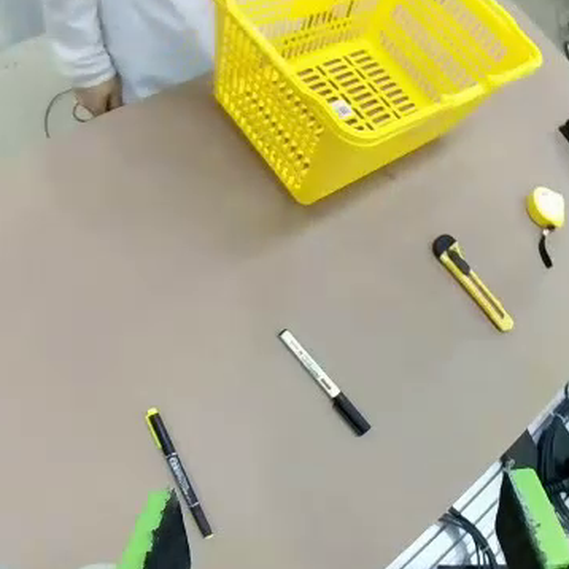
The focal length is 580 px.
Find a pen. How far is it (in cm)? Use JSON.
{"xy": [340, 401], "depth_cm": 59.2}
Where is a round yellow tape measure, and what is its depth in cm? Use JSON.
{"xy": [545, 205], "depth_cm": 76.5}
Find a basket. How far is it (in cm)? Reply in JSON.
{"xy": [358, 46], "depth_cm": 77.9}
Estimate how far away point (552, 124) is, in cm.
87.6
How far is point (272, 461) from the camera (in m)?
0.559
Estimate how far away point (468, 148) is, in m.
0.785
